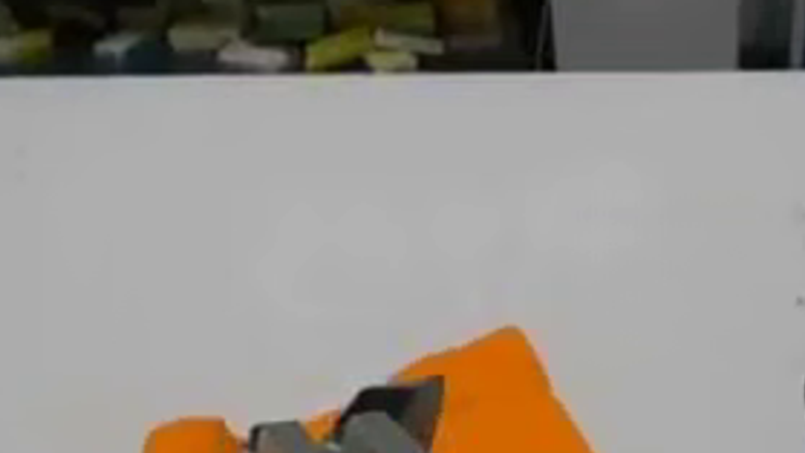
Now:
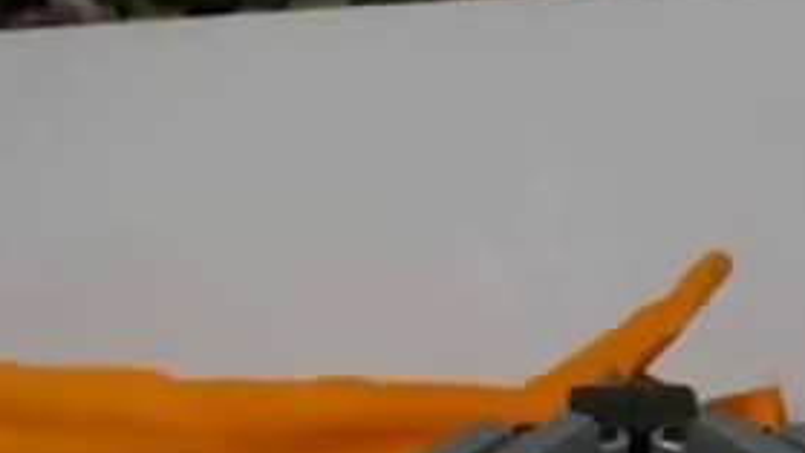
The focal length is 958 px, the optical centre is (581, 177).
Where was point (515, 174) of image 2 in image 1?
[398, 321]
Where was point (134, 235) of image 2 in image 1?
out of view
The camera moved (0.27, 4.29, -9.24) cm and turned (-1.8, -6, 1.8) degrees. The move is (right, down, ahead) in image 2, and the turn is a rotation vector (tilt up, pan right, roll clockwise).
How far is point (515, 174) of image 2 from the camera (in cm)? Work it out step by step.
In image 1: (398, 321)
Lens distortion: small
Corrected for the turn = (398, 321) rotated by (1.8, 6, -1.8) degrees = (505, 293)
Disparity in y = 293 - 174 = 119 px
Pixels from centre = 293 - 177 = 116 px
Depth = (focal length × move down - pixels from centre × move ahead) / disparity = (958 × 4.29 - 116 × (-9.24)) / 119 = (4109.82 - (-1071.84)) / 119 = 5181.66 / 119 = 43.5 cm
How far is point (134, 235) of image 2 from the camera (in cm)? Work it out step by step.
In image 1: out of view, so can't triangulate
Depth ≈ 44.6 cm
